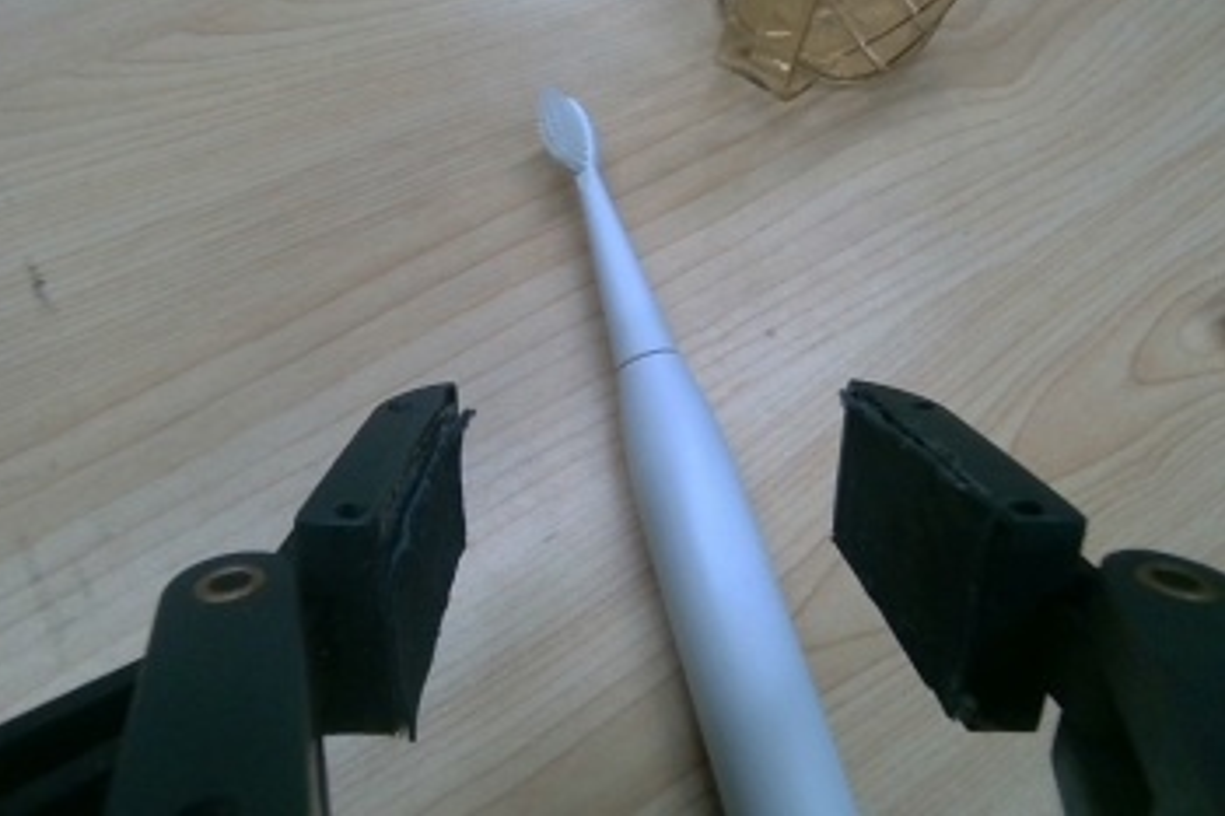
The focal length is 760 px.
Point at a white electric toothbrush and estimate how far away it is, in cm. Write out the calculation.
Position in the image: (673, 450)
Opposite edges: (631, 477), (727, 444)
Size in pixels = sqrt((727 - 631)^2 + (477 - 444)^2) = 102 px
Real size ≈ 2.3 cm
Depth = focal length * real size / size in pixels = 760 * 2.3 / 102 = 17.1 cm
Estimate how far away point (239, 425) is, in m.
0.185
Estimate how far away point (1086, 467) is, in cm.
19.5
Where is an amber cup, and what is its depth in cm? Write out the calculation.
Position in the image: (831, 29)
Opposite edges: (722, 38), (925, 38)
Size in pixels = 925 - 722 = 203 px
Real size ≈ 6.1 cm
Depth = focal length * real size / size in pixels = 760 * 6.1 / 203 = 22.8 cm
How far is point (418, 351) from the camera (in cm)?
19.5
